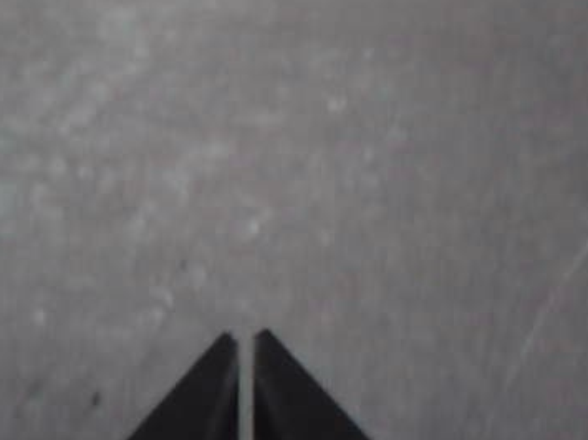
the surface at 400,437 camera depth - 10.3 in
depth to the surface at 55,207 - 14.9 in
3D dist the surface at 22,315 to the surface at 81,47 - 11.9 in
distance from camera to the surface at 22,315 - 12.3 in
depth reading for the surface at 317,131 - 17.4 in
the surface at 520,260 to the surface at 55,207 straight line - 8.9 in
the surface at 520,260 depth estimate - 13.4 in
